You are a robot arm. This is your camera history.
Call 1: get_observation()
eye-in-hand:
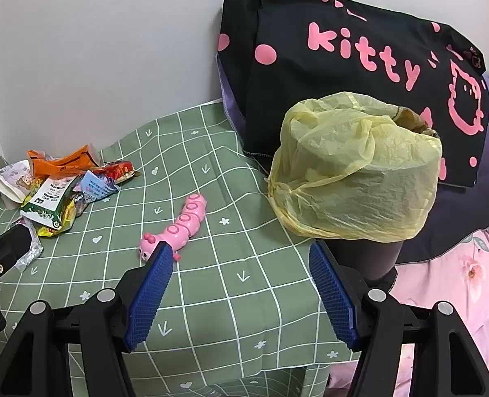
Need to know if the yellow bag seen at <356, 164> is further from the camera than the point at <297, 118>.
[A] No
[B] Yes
A
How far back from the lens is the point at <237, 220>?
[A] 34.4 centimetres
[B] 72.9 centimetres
A
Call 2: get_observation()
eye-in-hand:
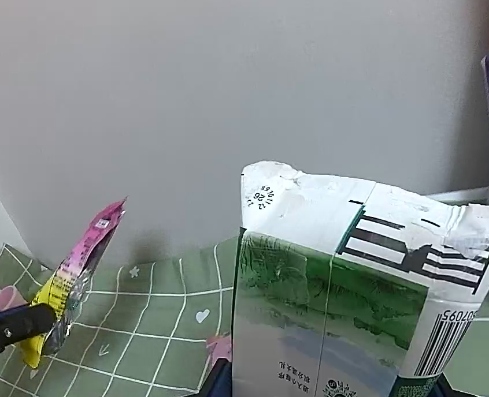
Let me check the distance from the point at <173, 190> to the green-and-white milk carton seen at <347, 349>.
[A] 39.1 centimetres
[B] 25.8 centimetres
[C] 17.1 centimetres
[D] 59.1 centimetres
B
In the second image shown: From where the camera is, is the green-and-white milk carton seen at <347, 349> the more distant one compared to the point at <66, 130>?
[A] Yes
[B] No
B
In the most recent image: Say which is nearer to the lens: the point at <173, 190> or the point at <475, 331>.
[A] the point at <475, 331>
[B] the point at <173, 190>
A
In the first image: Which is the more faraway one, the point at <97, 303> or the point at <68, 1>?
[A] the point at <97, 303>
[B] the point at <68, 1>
B
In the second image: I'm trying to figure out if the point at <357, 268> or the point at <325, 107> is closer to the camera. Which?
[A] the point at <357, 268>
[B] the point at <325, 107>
A
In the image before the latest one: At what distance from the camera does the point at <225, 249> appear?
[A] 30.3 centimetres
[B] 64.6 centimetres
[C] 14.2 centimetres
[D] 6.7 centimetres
A
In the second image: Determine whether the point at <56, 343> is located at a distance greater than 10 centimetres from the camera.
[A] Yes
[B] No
A
